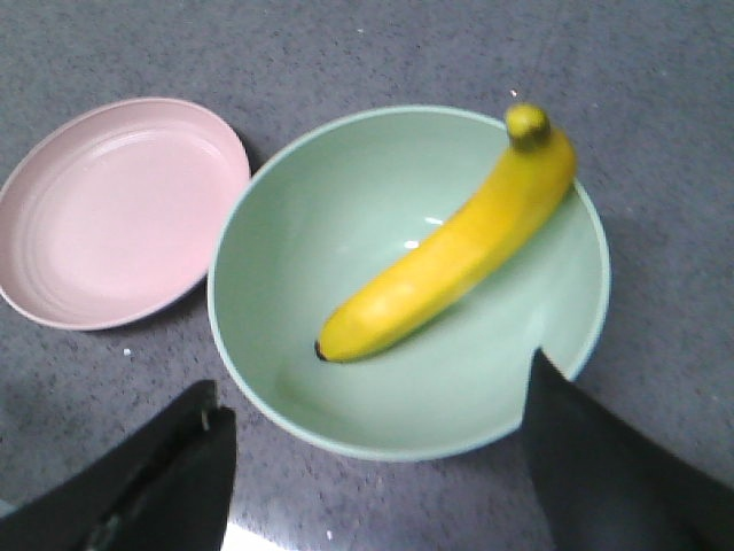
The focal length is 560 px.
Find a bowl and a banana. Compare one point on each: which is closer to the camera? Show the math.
Bowl: at (358, 189), depth ≈ 35.9 cm
Banana: at (531, 178), depth ≈ 27.1 cm
Depths: 27.1 < 35.9
Closer to the camera: banana
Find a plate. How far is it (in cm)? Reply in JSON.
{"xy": [116, 206], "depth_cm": 44.2}
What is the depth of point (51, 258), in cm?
42.6
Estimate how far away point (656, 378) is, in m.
0.331
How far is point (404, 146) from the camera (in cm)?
34.0
